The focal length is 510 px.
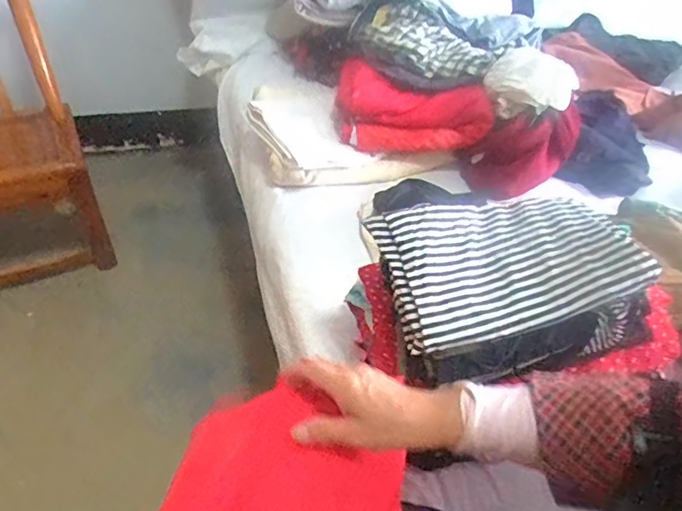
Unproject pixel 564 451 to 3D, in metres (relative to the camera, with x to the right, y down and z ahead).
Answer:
(0.161, 0.141, 0.371)

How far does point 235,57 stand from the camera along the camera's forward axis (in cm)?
128.2

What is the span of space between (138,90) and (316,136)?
96.0 cm

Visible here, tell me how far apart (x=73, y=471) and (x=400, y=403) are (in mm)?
932

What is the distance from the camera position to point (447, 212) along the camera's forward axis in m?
0.545

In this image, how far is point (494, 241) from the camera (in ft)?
1.747

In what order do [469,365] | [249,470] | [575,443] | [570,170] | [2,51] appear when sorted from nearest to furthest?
[575,443], [249,470], [469,365], [570,170], [2,51]

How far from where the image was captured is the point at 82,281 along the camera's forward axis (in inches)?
52.46

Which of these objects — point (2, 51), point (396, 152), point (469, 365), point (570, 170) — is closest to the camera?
point (469, 365)

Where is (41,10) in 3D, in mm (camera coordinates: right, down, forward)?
(-927, -757, 1592)

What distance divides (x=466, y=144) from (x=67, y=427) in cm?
101.5

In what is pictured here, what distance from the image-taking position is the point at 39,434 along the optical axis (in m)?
1.094

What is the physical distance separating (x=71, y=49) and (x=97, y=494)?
1.354 m

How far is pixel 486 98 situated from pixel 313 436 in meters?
0.735

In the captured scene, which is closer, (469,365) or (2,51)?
(469,365)

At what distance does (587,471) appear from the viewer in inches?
14.38

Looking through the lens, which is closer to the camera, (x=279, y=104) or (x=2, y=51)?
(x=279, y=104)

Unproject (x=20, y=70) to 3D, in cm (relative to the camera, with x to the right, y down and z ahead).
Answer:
(-78.3, -45.2, 125.6)

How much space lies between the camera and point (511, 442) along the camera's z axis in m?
0.384

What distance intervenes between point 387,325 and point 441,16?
83.6cm

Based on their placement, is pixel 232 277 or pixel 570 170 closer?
pixel 570 170

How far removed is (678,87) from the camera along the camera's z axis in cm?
147.4

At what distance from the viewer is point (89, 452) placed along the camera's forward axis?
42.39 inches
